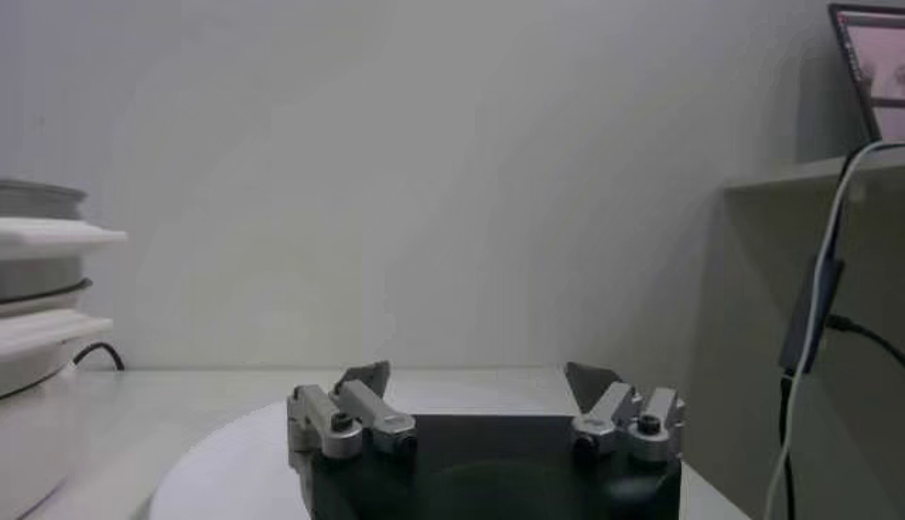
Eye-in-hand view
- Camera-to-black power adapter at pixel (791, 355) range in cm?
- 47.6cm
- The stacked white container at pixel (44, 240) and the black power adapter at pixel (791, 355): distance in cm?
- 63.0cm
